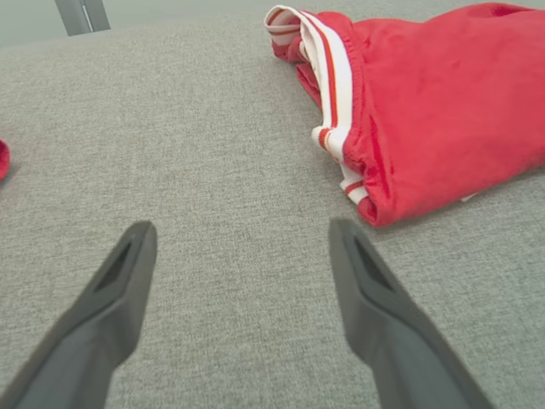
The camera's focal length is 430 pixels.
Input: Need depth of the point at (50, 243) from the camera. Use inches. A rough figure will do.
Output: 8 inches
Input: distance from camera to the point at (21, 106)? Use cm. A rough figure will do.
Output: 28 centimeters
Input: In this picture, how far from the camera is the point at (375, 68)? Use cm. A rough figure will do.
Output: 24 centimeters
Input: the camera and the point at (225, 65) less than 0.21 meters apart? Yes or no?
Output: No
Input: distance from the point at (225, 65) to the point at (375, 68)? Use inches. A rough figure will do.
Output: 5 inches
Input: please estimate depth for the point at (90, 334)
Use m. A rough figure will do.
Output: 0.07 meters
